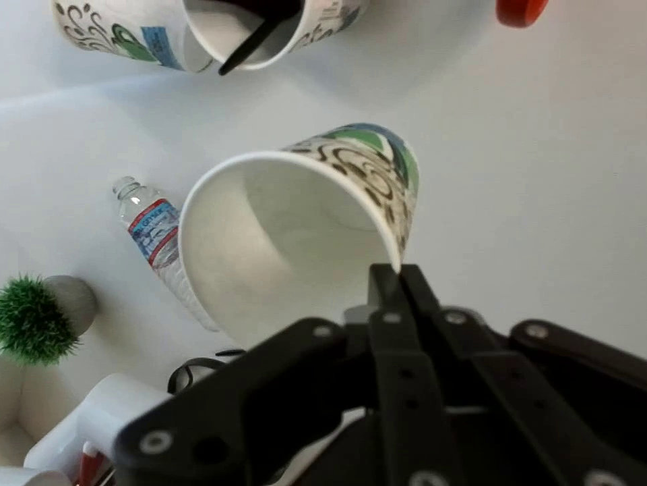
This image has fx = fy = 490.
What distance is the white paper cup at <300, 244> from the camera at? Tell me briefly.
I'd estimate 23.2 cm.
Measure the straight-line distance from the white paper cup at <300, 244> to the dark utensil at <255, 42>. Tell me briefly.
Around 13.4 cm, point to point.
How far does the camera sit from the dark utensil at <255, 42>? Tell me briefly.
Estimated at 28.8 cm.
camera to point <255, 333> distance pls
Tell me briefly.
Roughly 21.1 cm from the viewpoint.
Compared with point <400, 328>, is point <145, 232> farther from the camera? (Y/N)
Y.
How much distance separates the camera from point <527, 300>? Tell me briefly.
Maybe 37.7 cm.
